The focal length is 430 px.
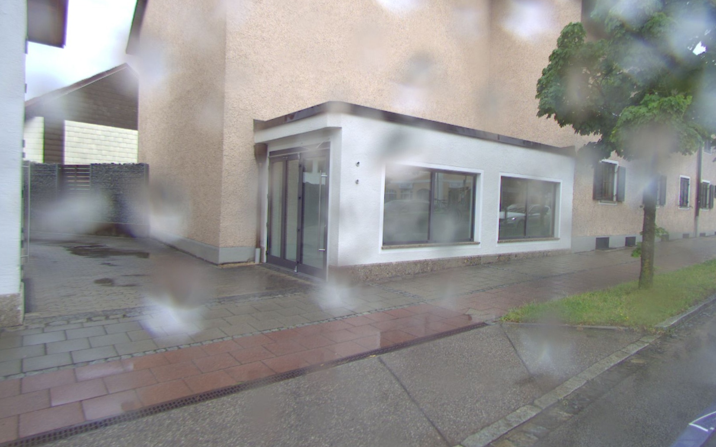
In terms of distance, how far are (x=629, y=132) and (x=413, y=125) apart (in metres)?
3.62

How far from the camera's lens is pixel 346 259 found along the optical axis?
24.9ft

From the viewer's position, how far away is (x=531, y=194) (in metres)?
11.4

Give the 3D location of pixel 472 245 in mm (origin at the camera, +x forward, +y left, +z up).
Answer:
(9791, -2608, -479)

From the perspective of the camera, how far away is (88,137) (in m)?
31.2

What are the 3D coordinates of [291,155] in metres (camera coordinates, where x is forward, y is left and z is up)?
(8.85, 1.37, 1.36)

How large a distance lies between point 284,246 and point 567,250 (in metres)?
8.27

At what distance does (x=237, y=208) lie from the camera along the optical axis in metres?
9.74

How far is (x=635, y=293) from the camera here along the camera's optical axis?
6966 mm

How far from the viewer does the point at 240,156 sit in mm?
9700

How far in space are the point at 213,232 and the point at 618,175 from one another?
13.1m

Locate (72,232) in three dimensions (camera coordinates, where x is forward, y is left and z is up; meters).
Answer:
(15.91, 10.56, -0.32)

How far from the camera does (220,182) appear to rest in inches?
375

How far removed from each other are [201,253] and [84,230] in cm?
809

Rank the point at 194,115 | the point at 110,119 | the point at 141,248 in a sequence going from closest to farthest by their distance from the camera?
the point at 194,115 → the point at 141,248 → the point at 110,119

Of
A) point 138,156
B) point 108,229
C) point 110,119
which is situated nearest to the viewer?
point 108,229

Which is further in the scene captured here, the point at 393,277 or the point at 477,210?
the point at 477,210

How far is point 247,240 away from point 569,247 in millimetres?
9012

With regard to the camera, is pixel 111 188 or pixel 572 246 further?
pixel 111 188

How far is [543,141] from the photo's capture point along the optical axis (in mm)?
11377

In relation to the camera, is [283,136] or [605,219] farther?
[605,219]

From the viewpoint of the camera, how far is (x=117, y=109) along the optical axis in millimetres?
32546

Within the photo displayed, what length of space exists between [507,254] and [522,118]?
5.50 metres
